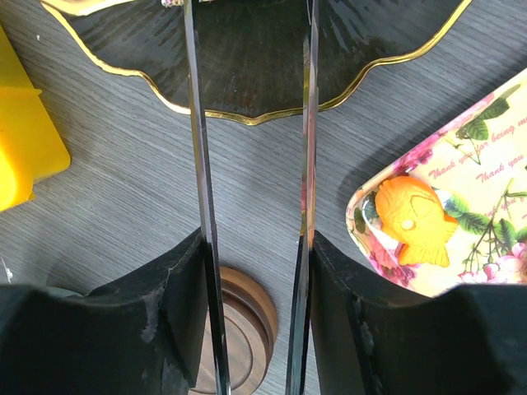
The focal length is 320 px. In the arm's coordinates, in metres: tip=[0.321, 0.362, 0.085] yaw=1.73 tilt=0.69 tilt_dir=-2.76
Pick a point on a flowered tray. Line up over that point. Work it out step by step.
Flowered tray: at (473, 160)
Going straight down, the gripper lands at: (277, 205)
Offset right in the picture ≈ 0.114 m
Offset up in the picture ≈ 0.032 m
Picture right, in the arm's axes = (cos(yaw), sin(yaw)) = (cos(1.73), sin(1.73)) = (-0.159, 0.987)
Picture up, in the arm's axes = (-sin(yaw), cos(yaw)) = (-0.987, -0.159)
Move = offset right * picture right + offset up * picture up = 0.114 * (-0.159, 0.987) + 0.032 * (-0.987, -0.159) = (-0.050, 0.107) m
Target = tip + move = (0.321, 0.362) + (-0.050, 0.107) = (0.271, 0.469) m
Distance to move = sqrt((-0.050)^2 + 0.107^2) = 0.118 m
Lined up before moving (within 0.02 m)? 0.118 >= 0.02, so no
